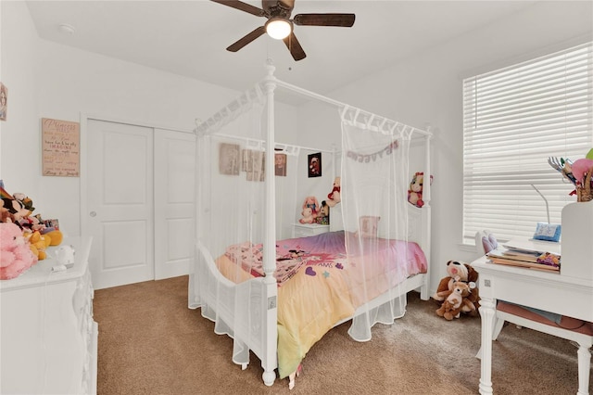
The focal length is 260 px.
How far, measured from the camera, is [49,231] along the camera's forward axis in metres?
1.52

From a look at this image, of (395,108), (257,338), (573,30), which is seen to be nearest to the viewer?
(257,338)

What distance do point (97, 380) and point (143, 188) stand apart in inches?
93.4

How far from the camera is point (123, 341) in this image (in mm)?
2105

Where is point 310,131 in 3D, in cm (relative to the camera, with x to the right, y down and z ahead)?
(26, -118, 464)

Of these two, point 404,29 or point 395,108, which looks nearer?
point 404,29

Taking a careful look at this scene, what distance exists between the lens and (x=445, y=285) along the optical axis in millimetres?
2652

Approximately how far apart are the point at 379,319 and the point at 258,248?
1292mm

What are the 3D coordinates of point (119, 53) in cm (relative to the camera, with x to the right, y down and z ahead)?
(-211, -171, 311)

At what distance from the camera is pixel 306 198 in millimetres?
4117

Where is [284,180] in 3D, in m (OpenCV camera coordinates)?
(-0.16, -0.24, 3.59)

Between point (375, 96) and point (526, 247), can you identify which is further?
point (375, 96)

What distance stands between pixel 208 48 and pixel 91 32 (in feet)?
3.81

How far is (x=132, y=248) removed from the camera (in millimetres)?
3426

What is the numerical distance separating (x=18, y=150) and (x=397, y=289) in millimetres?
3432

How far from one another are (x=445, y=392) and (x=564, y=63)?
275 centimetres

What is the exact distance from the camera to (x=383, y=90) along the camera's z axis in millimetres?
3471

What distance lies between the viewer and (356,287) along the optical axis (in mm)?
2045

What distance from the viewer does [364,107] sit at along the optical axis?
3.69 metres

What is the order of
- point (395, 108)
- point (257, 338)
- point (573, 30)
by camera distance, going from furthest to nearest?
point (395, 108) → point (573, 30) → point (257, 338)

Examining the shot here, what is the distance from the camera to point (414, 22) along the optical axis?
8.37 ft

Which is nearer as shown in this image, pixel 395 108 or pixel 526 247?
pixel 526 247

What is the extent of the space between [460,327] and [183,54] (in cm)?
409
